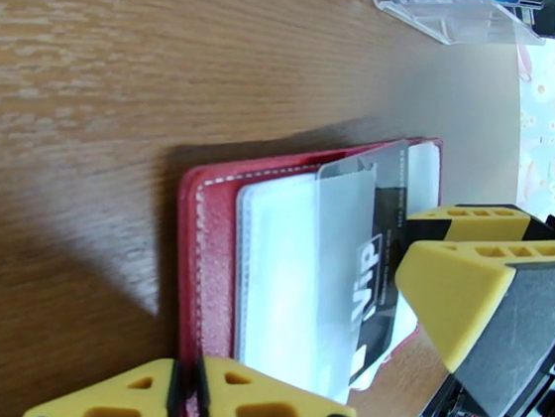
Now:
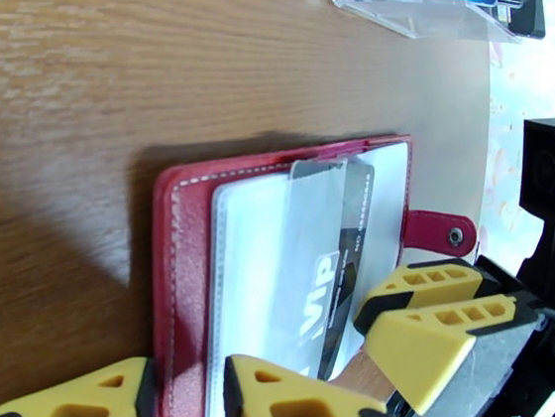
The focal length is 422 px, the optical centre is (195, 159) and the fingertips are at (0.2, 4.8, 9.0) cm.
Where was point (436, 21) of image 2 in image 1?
[467, 23]
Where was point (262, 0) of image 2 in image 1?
out of view
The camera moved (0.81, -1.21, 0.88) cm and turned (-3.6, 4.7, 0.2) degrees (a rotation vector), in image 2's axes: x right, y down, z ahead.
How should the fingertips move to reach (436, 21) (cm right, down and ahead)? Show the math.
Same point in image 1: (467, 23)
Lens distortion: too large to triangulate
Depth ≈ 13.8 cm
Right of the camera ≈ 9.6 cm
Down from the camera ≈ -5.4 cm
From the fingertips = (right, down, depth) - fingertips = (9.6, -5.4, 13.8) - (0.2, 4.8, 9.0) = (9.4, -10.2, 4.8) cm
Is that point where the fingertips would close? no
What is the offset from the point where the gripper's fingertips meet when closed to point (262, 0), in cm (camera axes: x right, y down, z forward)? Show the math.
Same point in image 1: out of view, so can't triangulate
Depth ≈ 9.8 cm
Right of the camera ≈ 1.7 cm
Down from the camera ≈ -3.9 cm
From the fingertips = (right, down, depth) - fingertips = (1.7, -3.9, 9.8) - (0.2, 4.8, 9.0) = (1.5, -8.7, 0.8) cm
Is that point where the fingertips would close? no
